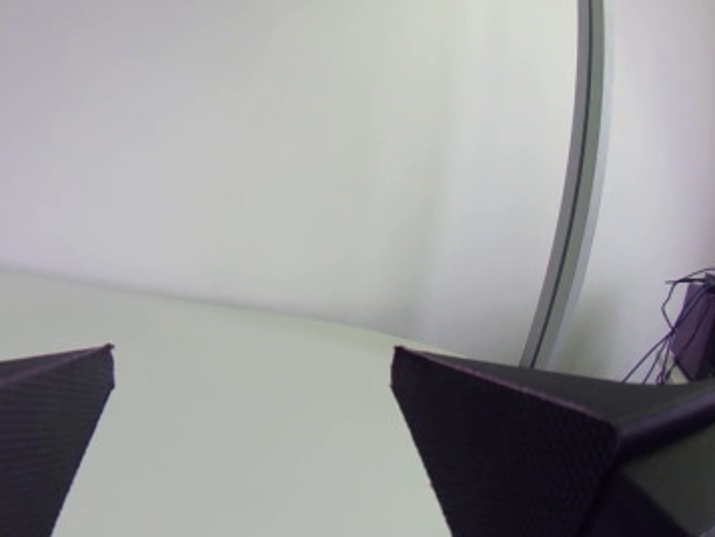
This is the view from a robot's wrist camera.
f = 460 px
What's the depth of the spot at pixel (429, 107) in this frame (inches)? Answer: Approx. 31.7 in.
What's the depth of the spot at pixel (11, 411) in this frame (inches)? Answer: Approx. 2.2 in.
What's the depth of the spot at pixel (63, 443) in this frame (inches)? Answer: Approx. 2.9 in.
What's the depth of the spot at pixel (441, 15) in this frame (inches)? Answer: Approx. 30.3 in.
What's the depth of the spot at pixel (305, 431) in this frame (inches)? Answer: Approx. 17.5 in.
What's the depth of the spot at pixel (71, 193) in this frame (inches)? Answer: Approx. 25.9 in.
